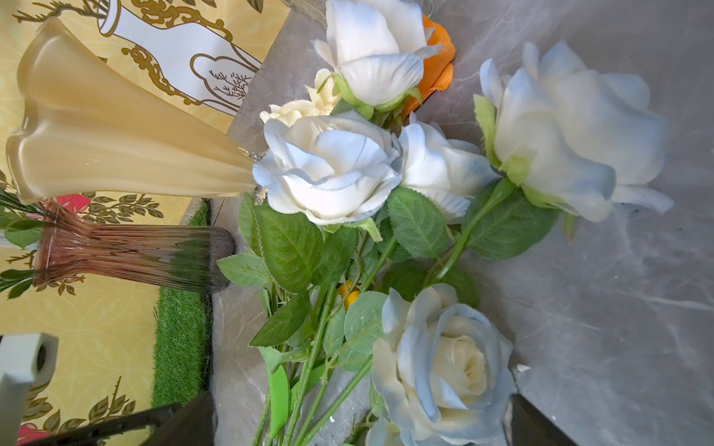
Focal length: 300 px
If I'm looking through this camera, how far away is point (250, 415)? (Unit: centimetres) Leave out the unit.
35.4
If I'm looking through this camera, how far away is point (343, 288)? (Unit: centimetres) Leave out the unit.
23.3
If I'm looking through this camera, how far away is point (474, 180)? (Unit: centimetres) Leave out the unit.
17.2
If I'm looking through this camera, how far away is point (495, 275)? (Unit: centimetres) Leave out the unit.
18.4
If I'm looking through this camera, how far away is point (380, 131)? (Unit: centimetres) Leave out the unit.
17.2
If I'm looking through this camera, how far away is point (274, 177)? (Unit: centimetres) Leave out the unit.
15.4
